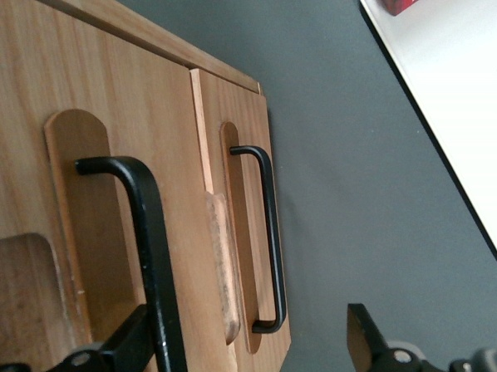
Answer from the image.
What up/down adjustment of the end effector, in its own frame, centers it on the black handle @ <261, 325>?
down: 8 centimeters
How far does the TCP still need to travel forward to reach the level of the black handle @ <261, 325>?
about 13 centimeters
